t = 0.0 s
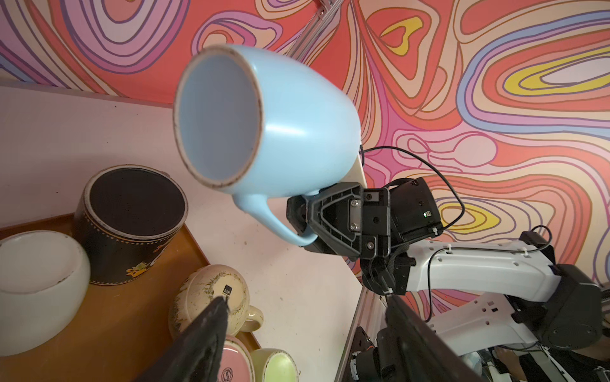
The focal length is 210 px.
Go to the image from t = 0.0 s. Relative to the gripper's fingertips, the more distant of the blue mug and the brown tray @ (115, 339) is the brown tray.
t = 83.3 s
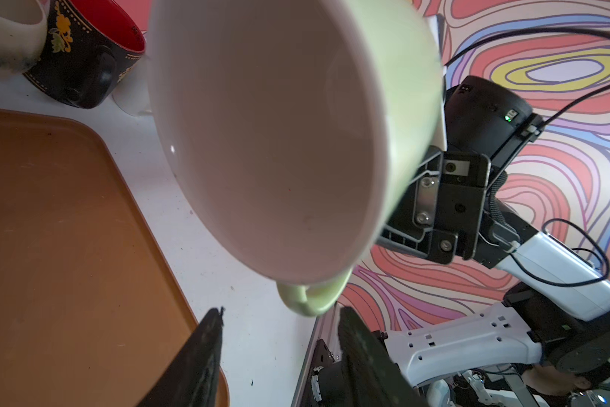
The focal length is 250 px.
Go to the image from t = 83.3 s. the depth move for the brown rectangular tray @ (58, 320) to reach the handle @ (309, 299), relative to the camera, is closer
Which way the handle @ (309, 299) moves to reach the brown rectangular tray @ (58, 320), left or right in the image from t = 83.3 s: left.
